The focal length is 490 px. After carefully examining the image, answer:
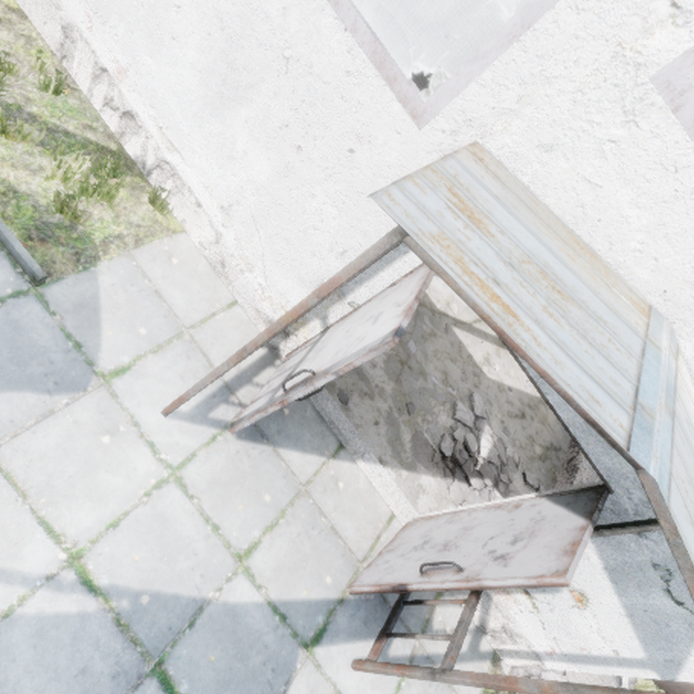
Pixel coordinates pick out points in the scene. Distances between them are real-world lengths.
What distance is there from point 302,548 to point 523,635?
271cm

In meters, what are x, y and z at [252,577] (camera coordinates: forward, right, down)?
(4.26, -0.85, 2.04)

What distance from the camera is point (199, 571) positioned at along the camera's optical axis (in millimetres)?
3962

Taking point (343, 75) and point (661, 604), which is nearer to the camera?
point (343, 75)

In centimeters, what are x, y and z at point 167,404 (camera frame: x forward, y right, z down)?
(434, -167, 53)

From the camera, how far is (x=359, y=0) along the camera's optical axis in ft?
34.1

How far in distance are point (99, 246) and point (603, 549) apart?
5.34 m

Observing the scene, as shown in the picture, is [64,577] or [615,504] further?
[615,504]

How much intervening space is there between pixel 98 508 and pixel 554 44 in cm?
443

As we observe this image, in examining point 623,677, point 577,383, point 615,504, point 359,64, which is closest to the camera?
point 577,383

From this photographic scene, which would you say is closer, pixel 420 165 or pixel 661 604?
pixel 420 165

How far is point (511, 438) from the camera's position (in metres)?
7.74

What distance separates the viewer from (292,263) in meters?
4.74

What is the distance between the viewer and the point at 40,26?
16.2 ft

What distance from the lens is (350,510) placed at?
5275mm

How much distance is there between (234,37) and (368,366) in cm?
382

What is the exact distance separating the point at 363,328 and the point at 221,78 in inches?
101

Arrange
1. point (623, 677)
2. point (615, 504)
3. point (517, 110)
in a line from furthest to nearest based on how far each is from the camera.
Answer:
point (623, 677)
point (615, 504)
point (517, 110)

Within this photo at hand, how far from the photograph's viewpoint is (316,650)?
14.4 feet

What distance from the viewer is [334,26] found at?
355 centimetres

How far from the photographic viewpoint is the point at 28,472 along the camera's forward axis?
3.40 meters

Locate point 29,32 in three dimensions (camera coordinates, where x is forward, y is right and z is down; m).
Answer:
(4.91, -3.45, -3.41)

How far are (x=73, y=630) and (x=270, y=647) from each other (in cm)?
164
